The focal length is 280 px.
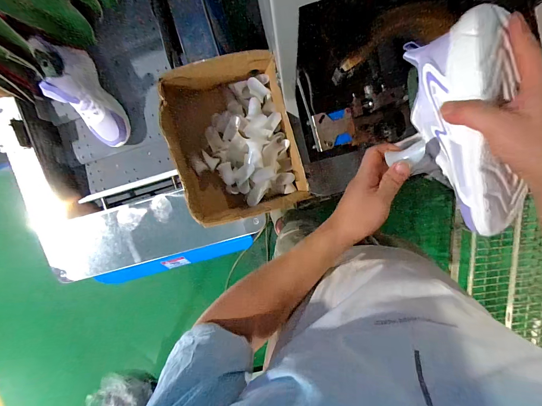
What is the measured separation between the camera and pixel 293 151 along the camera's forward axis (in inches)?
23.99

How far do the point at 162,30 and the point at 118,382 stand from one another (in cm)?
173.1

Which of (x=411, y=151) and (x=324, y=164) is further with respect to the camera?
(x=324, y=164)

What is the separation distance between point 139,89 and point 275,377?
0.730 meters

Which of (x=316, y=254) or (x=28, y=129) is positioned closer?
(x=316, y=254)

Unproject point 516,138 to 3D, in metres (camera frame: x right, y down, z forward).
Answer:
(0.245, -0.064, 0.278)

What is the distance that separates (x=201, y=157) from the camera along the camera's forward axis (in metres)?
0.634

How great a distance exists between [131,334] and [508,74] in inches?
79.62

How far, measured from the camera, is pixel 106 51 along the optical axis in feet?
2.215

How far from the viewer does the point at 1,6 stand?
520 millimetres

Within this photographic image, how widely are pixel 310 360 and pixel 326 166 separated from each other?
42.5 centimetres

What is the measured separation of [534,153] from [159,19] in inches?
28.34

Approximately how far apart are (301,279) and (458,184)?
231 millimetres

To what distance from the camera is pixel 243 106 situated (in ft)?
2.105

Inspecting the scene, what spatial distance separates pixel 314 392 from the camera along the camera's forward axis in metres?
0.212

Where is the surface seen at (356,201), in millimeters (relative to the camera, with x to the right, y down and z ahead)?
(115, -1, 373)

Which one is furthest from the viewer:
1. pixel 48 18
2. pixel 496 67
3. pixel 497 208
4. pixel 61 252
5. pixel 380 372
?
pixel 61 252

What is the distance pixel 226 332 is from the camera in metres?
0.331

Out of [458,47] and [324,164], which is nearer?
[458,47]

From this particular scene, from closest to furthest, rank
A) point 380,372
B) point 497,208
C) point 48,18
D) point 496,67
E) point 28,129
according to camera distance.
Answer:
1. point 380,372
2. point 496,67
3. point 497,208
4. point 48,18
5. point 28,129

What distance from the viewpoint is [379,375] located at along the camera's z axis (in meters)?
0.248

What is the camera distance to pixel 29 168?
0.711 meters

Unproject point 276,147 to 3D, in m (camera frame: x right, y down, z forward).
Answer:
(0.013, -0.126, 0.626)
